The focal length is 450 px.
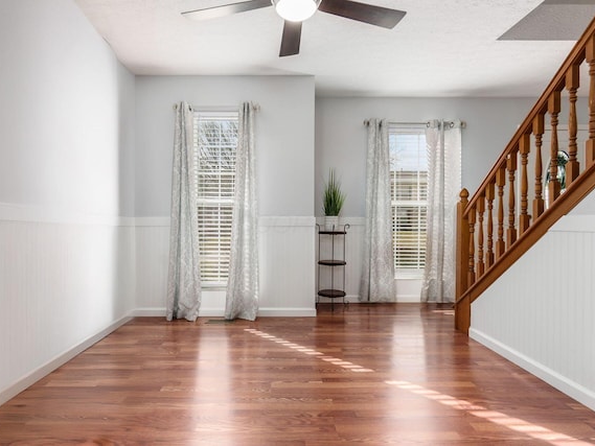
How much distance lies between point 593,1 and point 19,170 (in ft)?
13.5

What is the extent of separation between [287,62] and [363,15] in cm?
177

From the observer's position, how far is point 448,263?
5.54 metres

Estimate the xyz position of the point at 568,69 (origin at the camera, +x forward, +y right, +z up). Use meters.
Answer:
(2.66, 1.59, 0.90)

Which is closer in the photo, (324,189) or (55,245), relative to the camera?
(55,245)

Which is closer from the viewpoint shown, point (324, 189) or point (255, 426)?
point (255, 426)

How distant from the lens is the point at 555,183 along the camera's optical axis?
284cm

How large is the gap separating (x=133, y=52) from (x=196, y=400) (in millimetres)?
3239

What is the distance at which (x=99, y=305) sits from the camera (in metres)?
3.87

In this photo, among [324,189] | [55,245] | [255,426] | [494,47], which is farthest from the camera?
[324,189]

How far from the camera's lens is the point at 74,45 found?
11.0ft

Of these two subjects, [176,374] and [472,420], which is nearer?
[472,420]

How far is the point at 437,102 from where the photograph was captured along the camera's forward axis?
5.69 meters

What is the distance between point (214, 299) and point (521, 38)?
12.6 feet

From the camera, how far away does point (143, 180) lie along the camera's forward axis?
4.85 metres

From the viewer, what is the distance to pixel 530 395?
2537mm

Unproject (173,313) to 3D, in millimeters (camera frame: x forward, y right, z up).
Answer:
(4670, -1275, -933)

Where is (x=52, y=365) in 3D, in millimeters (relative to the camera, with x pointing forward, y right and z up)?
(2987, -1600, -930)

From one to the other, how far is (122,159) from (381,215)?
298 centimetres

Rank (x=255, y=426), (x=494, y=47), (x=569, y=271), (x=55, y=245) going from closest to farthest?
(x=255, y=426), (x=569, y=271), (x=55, y=245), (x=494, y=47)

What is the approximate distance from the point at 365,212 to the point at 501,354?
8.62 ft

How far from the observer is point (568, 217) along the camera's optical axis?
265 centimetres

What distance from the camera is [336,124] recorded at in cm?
570
